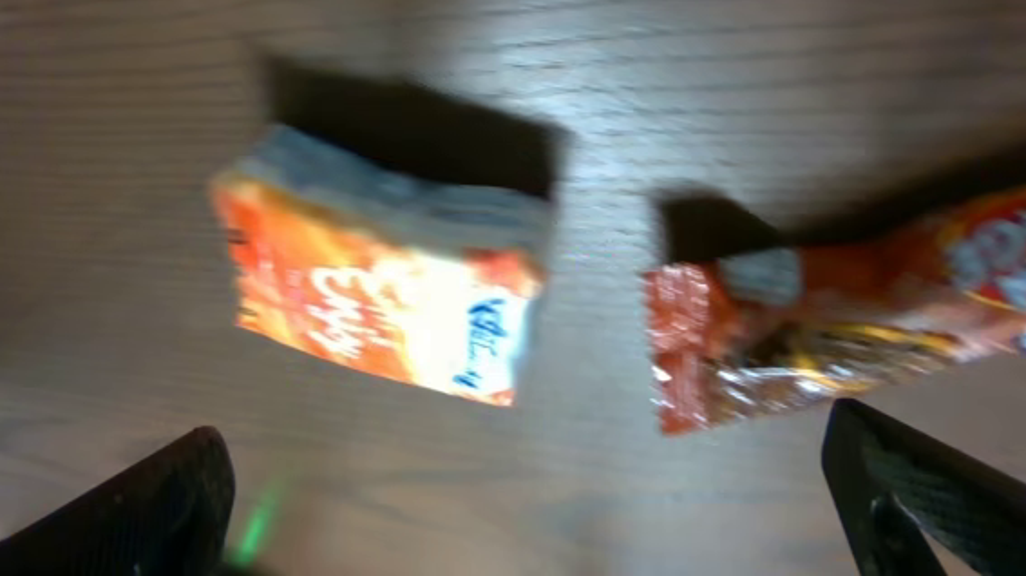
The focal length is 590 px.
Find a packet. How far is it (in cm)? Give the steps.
Pixel: (391, 259)
Edge pixels: (221, 219), (531, 307)
Span in pixels = √((531 − 221)² + (307 − 219)²) = 322 px
Actual span ≈ 6.7 cm
Distance = focal length × actual span ÷ span in pixels = 590 × 6.7 ÷ 322 = 12.3 cm
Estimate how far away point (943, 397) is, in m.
0.152
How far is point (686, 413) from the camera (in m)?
0.140
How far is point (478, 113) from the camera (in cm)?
12.3
